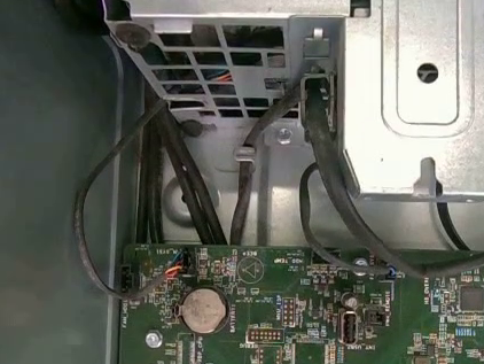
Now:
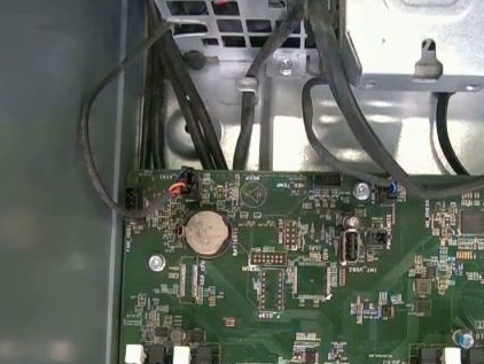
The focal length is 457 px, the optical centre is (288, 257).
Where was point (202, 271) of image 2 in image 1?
[199, 348]
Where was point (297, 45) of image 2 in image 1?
[295, 116]
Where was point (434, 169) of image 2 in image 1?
[433, 240]
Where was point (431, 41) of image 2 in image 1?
[430, 160]
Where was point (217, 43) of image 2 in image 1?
[214, 114]
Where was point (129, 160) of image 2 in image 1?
[125, 228]
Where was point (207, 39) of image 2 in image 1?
[203, 111]
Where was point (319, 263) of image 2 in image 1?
[317, 340]
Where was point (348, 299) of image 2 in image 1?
out of view
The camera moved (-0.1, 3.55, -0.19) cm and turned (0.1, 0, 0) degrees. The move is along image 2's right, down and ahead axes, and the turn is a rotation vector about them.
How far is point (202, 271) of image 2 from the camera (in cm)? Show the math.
Same point in image 1: (199, 348)
Lens distortion: small
Corrected for the turn = (199, 348) rotated by (-0.1, 0, 0) degrees = (199, 349)
Disparity in y = 349 − 271 = 78 px
Pixels from centre = 349 − 257 = 92 px
Depth = (focal length × move down − pixels from centre × move ahead) / disparity = (457 × 3.55 − 92 × (-0.19)) / 78 = (1622.35 − (-17.48)) / 78 = 1639.83 / 78 = 21.0 cm
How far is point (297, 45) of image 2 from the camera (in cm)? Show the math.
Same point in image 1: (295, 116)
Lens distortion: small
Corrected for the turn = (295, 116) rotated by (-0.1, 0, 0) degrees = (295, 117)
Disparity in y = 117 − 45 = 72 px
Pixels from centre = 117 − 257 = -140 px
Depth = (focal length × move down − pixels from centre × move ahead) / disparity = (457 × 3.55 − (-140) × (-0.19)) / 72 = (1622.35 − 26.6) / 72 = 1595.75 / 72 = 22.2 cm
